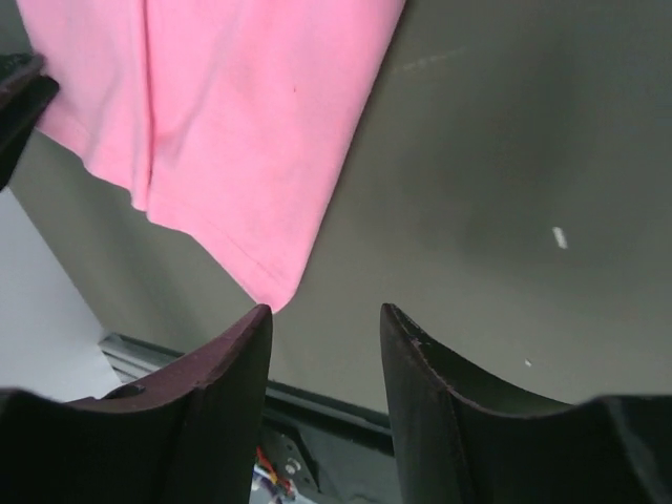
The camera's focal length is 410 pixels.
Estimate how far from the lens the point at column 375, row 356 is.
About 22.5 cm from the camera.
closer to camera: the point at column 256, row 28 or the point at column 480, row 376?
The point at column 480, row 376.
what depth is the point at column 319, row 279 at
Around 21.8 cm.
